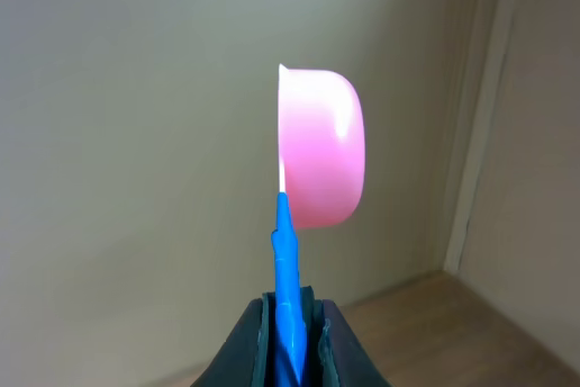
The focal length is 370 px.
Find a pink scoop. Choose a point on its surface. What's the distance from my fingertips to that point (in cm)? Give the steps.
Where the fingertips would meet: pixel (293, 317), depth ≈ 9.5 cm
Pink scoop: pixel (322, 138), depth ≈ 12.9 cm
Ahead = object depth - fingertip depth = 12.9 - 9.5 = 3.4 cm
Right of the fingertips ≈ 1.0 cm
Down from the fingertips ≈ -5.1 cm
Straight-line distance = sqrt(ahead^2 + right^2 + down^2) = sqrt(3.4^2 + 1.0^2 + (-5.1)^2) = 6.2 cm
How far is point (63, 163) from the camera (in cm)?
36.7
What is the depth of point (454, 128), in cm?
58.8
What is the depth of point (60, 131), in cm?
35.4
